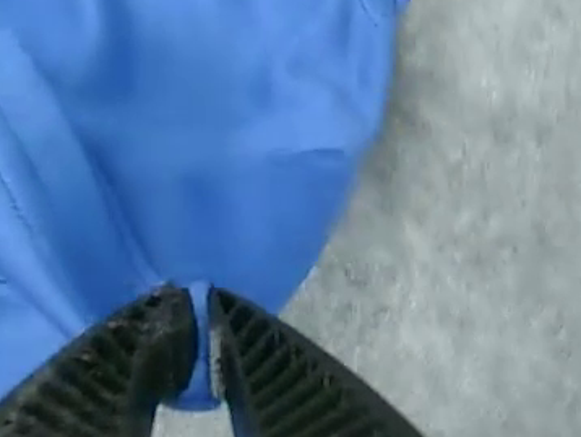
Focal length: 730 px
Operator: How far is the point at (562, 432) from me, looking through this camera, in m?
Robot: 0.293
Operator: I want to know how far the point at (455, 164) is from the point at (521, 354). [m]
Robot: 0.077
Operator: I want to know how far the point at (375, 286) is from the point at (442, 363). [m]
Robot: 0.039
Operator: Give me the range from the camera to the point at (375, 286). [m]
Robot: 0.280
Operator: Give me the depth of the point at (521, 354). [m]
Robot: 0.288
Operator: The point at (442, 168) from the point at (528, 145), distance, in m?
Robot: 0.034
Operator: depth from camera for the point at (455, 164)
[m]
Robot: 0.279
